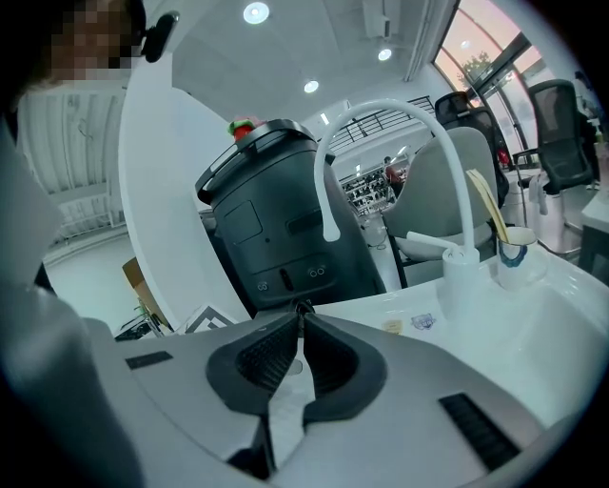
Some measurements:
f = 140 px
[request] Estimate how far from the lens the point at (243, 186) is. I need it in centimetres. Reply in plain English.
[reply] The depth of the point at (243, 186) is 46.7 centimetres.
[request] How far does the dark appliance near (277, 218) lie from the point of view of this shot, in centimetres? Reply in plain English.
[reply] From where the picture was taken, the dark appliance near (277, 218) is about 45.6 centimetres away.
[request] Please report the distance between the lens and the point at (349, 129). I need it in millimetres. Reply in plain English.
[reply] The distance between the lens and the point at (349, 129) is 4727 millimetres.
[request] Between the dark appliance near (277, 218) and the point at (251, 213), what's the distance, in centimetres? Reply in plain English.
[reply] The segment joining the dark appliance near (277, 218) and the point at (251, 213) has a length of 10.1 centimetres.
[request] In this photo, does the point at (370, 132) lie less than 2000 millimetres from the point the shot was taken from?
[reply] nope
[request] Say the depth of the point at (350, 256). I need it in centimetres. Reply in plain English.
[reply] The point at (350, 256) is at a depth of 44.8 centimetres.
